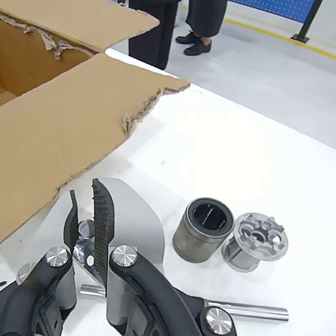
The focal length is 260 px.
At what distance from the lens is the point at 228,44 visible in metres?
2.331

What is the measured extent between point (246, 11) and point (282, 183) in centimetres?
281.9

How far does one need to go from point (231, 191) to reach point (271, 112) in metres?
1.510

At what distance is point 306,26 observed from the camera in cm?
251.8

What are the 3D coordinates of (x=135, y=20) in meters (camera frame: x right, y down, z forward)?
(-0.045, -0.202, 0.356)

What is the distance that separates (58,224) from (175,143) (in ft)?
1.191

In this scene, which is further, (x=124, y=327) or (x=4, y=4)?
(x=4, y=4)

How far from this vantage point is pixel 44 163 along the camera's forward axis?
17.4cm

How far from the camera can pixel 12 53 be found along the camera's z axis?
0.395m

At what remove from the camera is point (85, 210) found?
0.335 meters

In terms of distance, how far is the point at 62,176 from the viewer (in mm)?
169

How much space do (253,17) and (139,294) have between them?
10.337 ft

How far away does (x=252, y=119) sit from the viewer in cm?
51.9

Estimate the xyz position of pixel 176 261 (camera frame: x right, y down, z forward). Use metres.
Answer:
(0.008, 0.115, 0.311)

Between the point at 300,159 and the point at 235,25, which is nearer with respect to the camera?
the point at 300,159

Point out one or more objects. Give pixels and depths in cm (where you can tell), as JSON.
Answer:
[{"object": "hub", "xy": [253, 240], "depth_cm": 28.0}, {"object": "rod", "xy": [249, 311], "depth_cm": 27.7}, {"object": "sleeve", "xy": [202, 229], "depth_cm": 26.5}, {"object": "small metal pin", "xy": [82, 231]}]

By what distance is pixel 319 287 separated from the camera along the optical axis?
32.3cm

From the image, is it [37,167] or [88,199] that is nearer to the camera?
[37,167]
